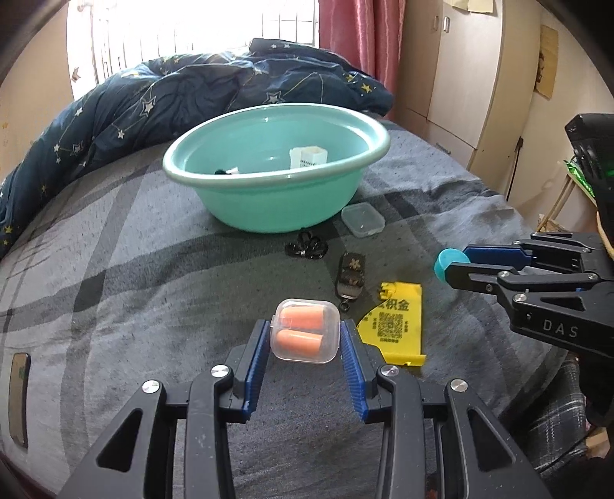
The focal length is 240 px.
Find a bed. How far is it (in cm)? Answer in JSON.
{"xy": [134, 268], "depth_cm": 22.5}
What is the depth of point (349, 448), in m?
0.121
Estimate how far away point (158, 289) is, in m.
0.208
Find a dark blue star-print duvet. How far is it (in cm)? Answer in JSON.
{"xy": [153, 100], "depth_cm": 38.7}
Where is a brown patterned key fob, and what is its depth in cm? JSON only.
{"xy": [349, 278], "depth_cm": 20.1}
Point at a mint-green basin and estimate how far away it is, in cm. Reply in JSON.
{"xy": [276, 214], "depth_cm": 22.2}
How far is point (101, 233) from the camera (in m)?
0.274
